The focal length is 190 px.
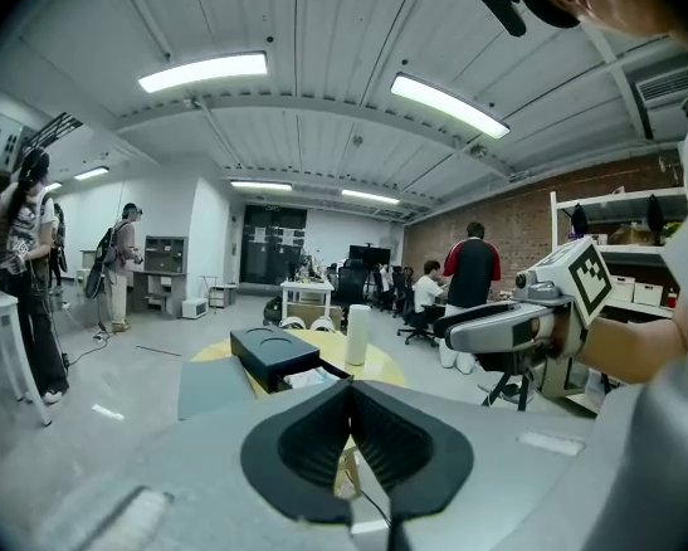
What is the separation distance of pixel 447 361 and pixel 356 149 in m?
3.31

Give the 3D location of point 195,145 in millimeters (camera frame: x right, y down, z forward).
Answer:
(-2491, -2246, 2408)

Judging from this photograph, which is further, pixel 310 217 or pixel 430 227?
pixel 310 217

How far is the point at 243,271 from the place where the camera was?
16.337 ft

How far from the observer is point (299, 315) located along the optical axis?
7.421 feet

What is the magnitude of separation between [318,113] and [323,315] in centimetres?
236.6

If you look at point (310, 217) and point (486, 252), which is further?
point (310, 217)

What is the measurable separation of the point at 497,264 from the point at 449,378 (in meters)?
1.23

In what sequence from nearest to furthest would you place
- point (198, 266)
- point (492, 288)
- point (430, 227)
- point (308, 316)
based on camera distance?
point (308, 316) < point (492, 288) < point (198, 266) < point (430, 227)

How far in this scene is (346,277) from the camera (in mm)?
3227

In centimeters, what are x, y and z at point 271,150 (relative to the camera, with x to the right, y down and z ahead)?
(-125.3, -218.2, 288.4)

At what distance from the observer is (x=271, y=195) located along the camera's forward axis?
4.77 metres

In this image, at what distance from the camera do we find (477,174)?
272.5 centimetres

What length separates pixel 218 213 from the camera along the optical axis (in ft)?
11.90

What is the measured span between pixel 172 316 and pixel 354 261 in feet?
10.43

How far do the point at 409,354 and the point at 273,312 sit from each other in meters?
1.99

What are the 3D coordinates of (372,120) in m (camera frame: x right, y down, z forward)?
(0.329, -1.817, 1.880)

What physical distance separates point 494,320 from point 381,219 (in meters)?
5.45

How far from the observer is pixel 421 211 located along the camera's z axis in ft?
15.44

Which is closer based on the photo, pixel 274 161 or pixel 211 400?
pixel 211 400

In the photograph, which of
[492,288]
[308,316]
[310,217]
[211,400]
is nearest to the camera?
[211,400]

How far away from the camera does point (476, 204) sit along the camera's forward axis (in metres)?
3.14

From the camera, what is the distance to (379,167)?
332.0 cm
